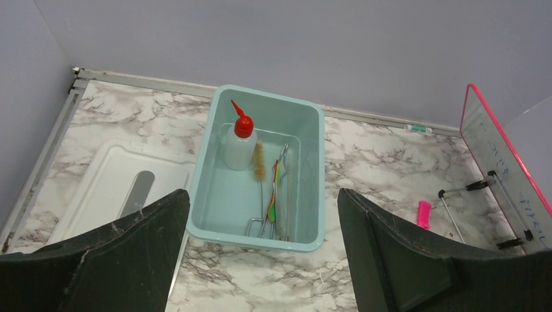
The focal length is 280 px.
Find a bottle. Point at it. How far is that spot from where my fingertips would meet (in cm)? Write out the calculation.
Where the fingertips would meet: pixel (264, 195), depth ≈ 14.9 cm
Bottle: pixel (240, 143), depth ≈ 53.0 cm
Forward = object depth - fingertip depth = 53.0 - 14.9 = 38.1 cm
Right of the fingertips ≈ -6.4 cm
Down from the fingertips ≈ -4.9 cm
Distance = √(forward² + right² + down²) = √(38.1² + (-6.4)² + (-4.9)²) = 38.9 cm
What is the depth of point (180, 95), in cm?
67.2
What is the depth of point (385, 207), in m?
0.655
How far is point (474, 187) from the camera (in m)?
0.731
